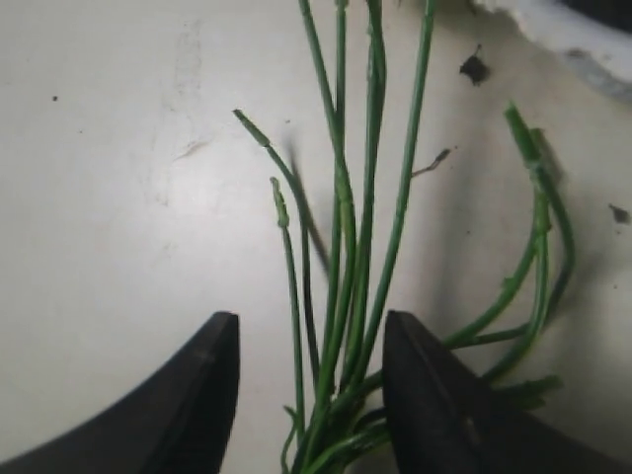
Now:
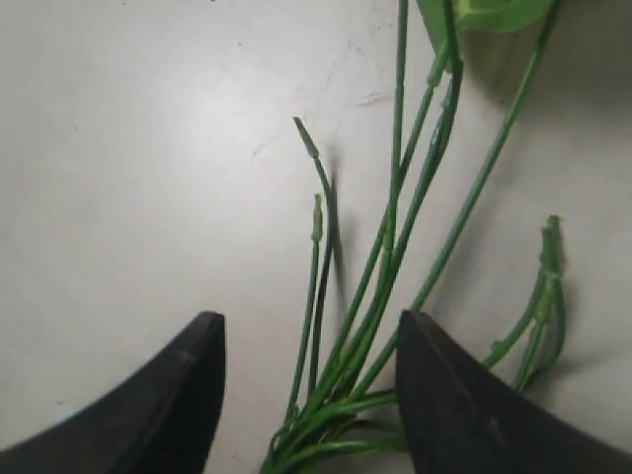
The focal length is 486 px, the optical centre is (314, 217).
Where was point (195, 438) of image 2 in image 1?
on the gripper
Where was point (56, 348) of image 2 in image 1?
out of view
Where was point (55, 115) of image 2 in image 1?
out of view
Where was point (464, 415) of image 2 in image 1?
on the gripper
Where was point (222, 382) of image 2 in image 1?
on the gripper
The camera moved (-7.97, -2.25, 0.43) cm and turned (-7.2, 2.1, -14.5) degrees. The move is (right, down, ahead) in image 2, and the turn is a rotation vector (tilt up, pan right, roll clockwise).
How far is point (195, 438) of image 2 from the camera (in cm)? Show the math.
In image 1: it moves with the camera, so can't triangulate
Depth by eye ≈ 9.3 cm
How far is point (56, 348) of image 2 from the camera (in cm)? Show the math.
In image 1: out of view, so can't triangulate
Depth by eye ≈ 27.0 cm
